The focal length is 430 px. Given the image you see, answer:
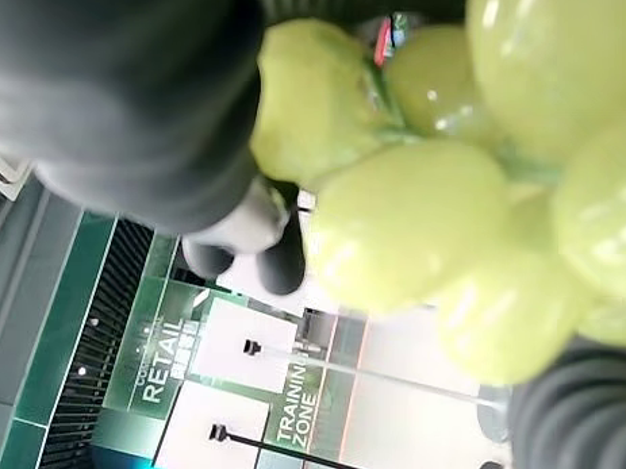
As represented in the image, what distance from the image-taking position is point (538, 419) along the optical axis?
4.98 inches

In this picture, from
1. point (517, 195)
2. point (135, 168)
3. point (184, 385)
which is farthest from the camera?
point (184, 385)

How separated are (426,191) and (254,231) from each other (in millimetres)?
44

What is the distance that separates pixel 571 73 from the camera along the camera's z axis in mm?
69

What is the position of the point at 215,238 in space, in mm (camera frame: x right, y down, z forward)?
(-24, 1, 104)

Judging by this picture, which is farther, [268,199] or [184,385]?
[184,385]

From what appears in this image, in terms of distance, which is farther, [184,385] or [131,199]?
[184,385]

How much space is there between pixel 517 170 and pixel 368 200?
30 mm

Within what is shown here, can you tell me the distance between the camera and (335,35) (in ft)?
0.300

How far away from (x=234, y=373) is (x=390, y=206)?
4.230 ft

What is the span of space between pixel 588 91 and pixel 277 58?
55 mm

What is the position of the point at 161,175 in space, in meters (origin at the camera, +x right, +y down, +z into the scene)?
(-0.023, -0.009, 0.064)

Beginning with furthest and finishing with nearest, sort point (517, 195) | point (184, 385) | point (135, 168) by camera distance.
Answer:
point (184, 385)
point (517, 195)
point (135, 168)

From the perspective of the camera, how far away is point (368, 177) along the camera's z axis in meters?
0.080

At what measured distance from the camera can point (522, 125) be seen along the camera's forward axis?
7.8 centimetres

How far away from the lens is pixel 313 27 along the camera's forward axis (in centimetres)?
9.0

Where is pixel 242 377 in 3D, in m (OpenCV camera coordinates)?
(-0.218, 0.444, 1.281)

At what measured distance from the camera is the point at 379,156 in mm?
83

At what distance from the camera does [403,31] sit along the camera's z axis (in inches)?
3.81

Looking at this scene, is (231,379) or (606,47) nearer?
(606,47)

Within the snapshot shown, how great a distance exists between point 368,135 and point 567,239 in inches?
1.59

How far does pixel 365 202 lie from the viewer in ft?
0.255

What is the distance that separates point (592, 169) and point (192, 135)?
0.201 feet
